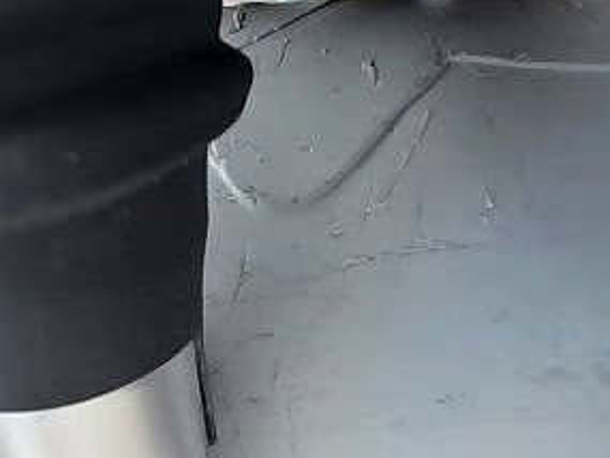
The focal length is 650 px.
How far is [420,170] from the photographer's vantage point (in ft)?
0.275

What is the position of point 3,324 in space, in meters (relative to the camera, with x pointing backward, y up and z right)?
(-0.056, -0.009, -0.027)

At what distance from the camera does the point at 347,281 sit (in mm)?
81

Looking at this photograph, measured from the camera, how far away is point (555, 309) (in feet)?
0.274

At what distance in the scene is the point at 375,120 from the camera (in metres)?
0.085

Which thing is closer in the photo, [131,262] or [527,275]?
[131,262]

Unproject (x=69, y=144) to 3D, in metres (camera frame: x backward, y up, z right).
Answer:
(-0.050, 0.007, -0.018)

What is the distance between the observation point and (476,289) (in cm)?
8.2

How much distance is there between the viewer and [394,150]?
0.277 feet

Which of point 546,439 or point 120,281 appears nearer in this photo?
point 120,281

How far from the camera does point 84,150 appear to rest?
1.97 inches

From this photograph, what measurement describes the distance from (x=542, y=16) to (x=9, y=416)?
84 millimetres

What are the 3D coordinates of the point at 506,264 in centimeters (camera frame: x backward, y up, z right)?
(-8.3, -0.5, 2.5)

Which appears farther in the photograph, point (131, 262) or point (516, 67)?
point (516, 67)

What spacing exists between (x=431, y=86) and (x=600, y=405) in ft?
0.155

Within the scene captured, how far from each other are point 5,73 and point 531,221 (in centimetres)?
6.3

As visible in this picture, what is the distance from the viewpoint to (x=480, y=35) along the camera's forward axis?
3.59 inches

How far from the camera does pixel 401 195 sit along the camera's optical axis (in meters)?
0.083

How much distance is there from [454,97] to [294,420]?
0.153ft
